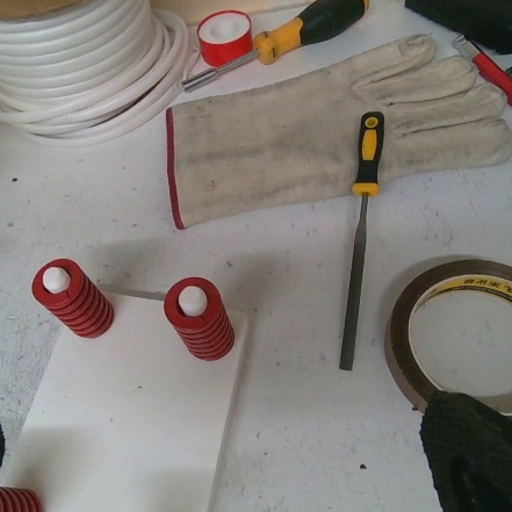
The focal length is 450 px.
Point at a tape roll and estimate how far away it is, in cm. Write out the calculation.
Pixel: (223, 31)
Edge pixels: (198, 43), (250, 32)
Apparent span = sqrt((250 - 198)^2 + (43 - 32)^2) = 53 px
Physical span ≈ 4.8 cm
Depth = focal length * physical span / apparent span = 450 * 4.8 / 53 = 40.8 cm
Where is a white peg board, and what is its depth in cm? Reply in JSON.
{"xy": [121, 441], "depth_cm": 25.4}
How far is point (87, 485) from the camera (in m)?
0.246
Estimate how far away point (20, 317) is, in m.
0.324
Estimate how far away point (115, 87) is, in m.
0.375
